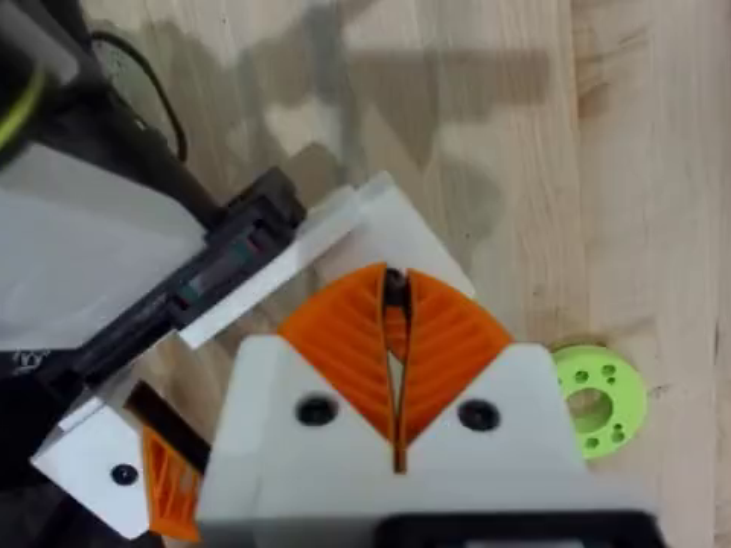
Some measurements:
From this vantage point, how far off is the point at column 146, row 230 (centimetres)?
14.7 centimetres

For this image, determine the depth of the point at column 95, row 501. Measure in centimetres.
21.9 centimetres

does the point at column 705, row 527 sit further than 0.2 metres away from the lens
yes

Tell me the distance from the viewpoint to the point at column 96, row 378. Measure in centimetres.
19.3 centimetres

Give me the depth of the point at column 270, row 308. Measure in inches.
15.3 inches

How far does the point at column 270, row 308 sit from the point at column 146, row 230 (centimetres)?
24.4 centimetres

